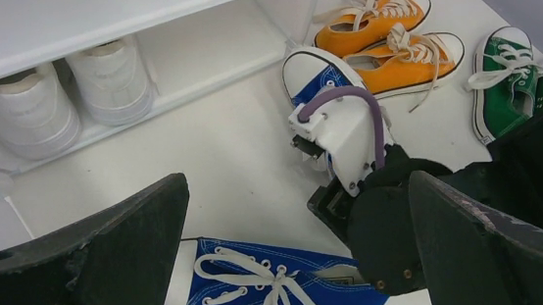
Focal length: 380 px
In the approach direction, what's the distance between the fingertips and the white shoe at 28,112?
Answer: roughly 15.9 cm
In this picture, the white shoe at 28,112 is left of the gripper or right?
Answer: left
